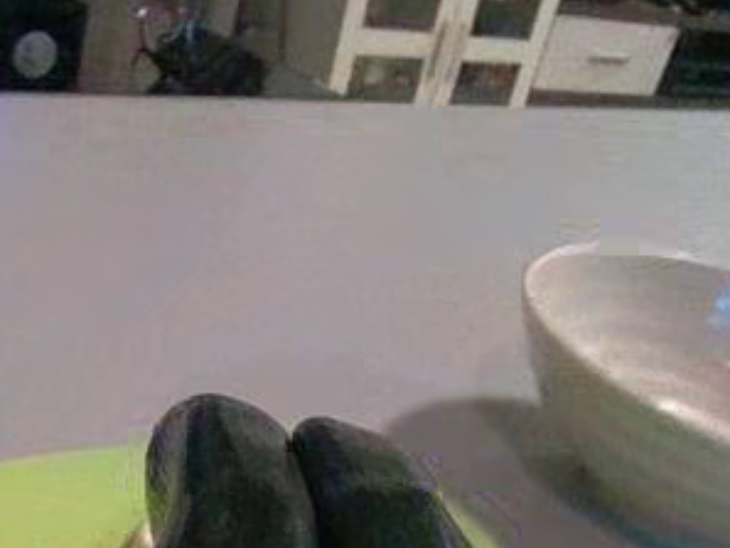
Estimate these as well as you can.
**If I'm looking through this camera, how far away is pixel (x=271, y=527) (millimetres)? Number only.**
70

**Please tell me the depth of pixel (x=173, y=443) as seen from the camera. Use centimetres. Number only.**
8.5

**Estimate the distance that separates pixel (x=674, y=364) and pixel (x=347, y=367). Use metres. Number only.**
0.123

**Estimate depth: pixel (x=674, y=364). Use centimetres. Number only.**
39.4

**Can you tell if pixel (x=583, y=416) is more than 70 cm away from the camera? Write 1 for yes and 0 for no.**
0

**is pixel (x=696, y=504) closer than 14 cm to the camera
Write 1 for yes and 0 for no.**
0

